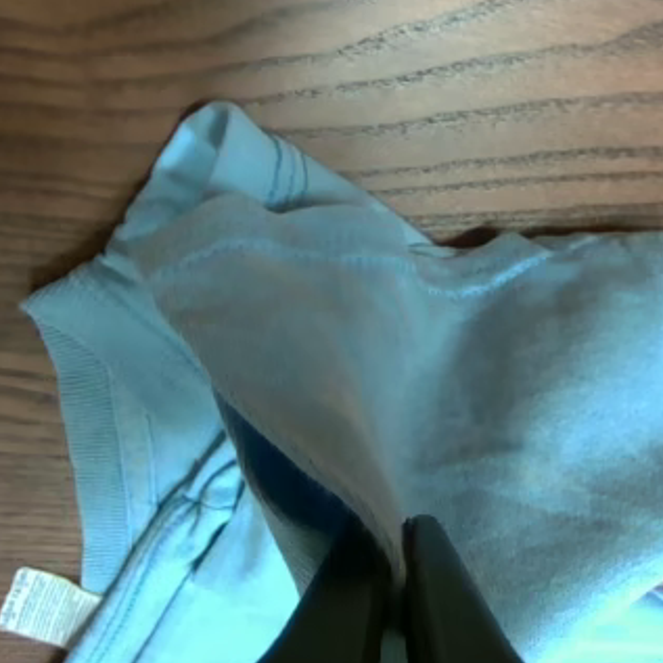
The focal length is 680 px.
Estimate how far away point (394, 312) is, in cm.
19.3
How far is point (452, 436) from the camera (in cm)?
20.2
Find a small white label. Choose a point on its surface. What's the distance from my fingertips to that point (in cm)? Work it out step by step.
Where the fingertips would meet: at (391, 541), depth ≈ 9.5 cm
Small white label: at (49, 605), depth ≈ 22.0 cm
Ahead = object depth − fingertip depth = 22.0 − 9.5 = 12.5 cm
Right of the fingertips ≈ -11.3 cm
Down from the fingertips ≈ 6.6 cm
Distance = √(ahead² + right² + down²) = √(12.5² + (-11.3)² + 6.6²) = 18.1 cm
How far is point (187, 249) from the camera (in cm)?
17.2
